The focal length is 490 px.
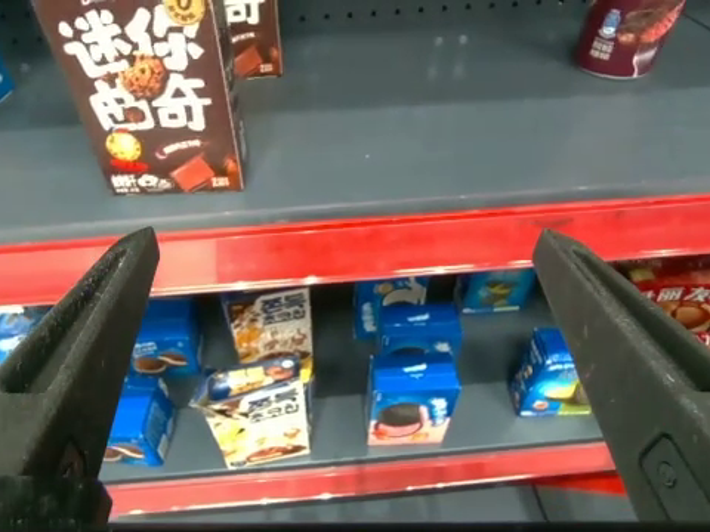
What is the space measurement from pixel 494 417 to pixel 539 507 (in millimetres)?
316

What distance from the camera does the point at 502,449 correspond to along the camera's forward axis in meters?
0.589

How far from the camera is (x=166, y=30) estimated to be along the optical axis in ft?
0.781

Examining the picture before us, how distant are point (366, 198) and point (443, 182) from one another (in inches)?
2.06

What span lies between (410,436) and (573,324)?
1.628 ft

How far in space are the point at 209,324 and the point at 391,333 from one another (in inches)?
10.40

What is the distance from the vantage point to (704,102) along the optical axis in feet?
1.287

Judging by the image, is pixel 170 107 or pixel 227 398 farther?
pixel 227 398

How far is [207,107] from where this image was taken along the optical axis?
0.879ft

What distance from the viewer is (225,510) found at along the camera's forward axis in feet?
1.888

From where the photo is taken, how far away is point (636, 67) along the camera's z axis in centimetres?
41.0

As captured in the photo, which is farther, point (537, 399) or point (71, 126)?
point (537, 399)

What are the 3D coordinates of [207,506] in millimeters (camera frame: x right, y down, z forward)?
(-178, 290, 568)

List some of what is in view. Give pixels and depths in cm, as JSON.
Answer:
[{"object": "brown cookie box", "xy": [144, 89], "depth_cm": 25.7}]

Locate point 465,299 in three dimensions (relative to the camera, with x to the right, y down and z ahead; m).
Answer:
(0.150, 0.047, 0.696)

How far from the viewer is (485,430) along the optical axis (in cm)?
59.8

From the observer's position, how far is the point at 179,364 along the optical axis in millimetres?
601

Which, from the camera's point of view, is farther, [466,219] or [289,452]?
[289,452]
